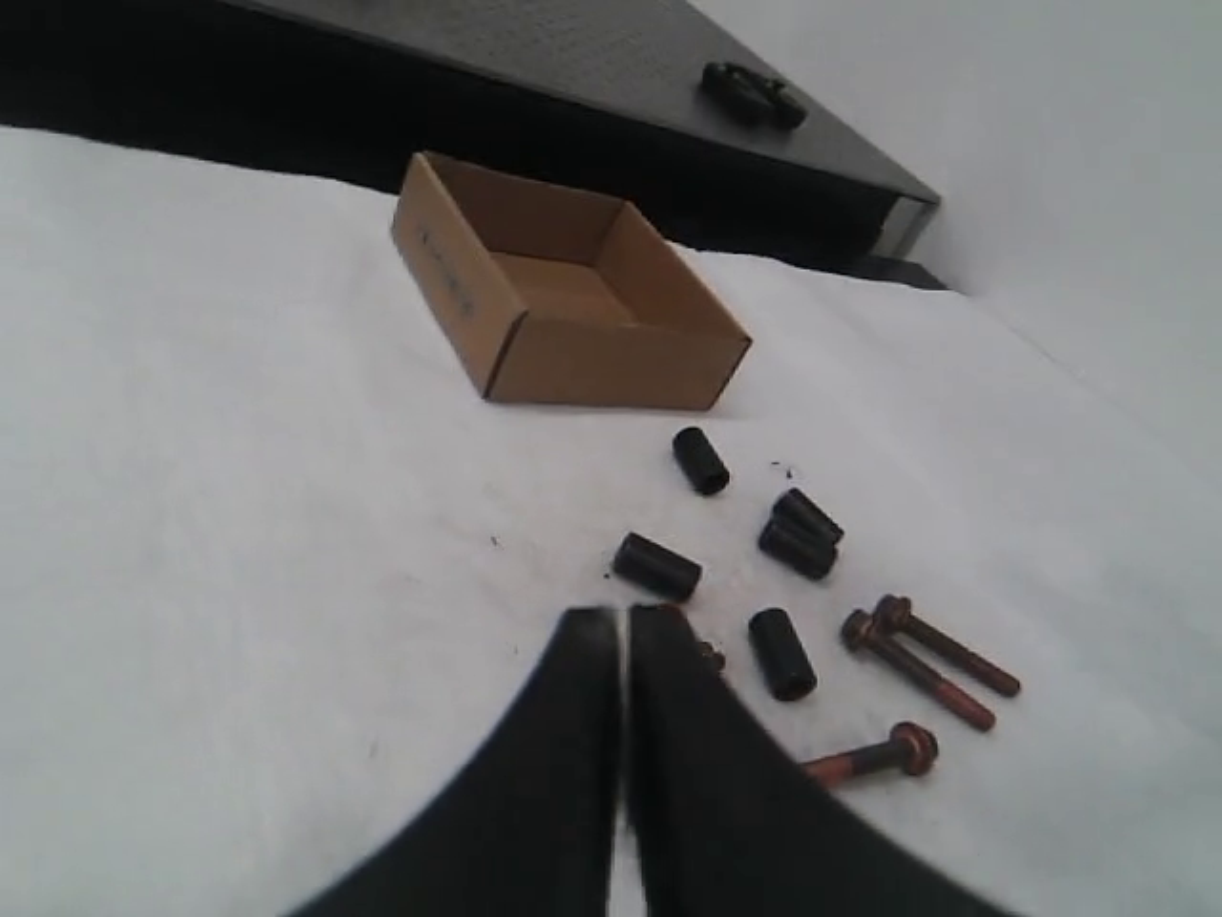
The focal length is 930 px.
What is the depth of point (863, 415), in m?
0.503
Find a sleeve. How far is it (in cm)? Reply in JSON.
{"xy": [657, 564], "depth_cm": 33.9}
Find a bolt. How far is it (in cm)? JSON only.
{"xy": [869, 757], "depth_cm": 31.8}
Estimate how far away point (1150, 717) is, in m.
0.409
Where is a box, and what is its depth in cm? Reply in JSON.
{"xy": [613, 363], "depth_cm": 40.8}
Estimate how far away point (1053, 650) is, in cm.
41.6
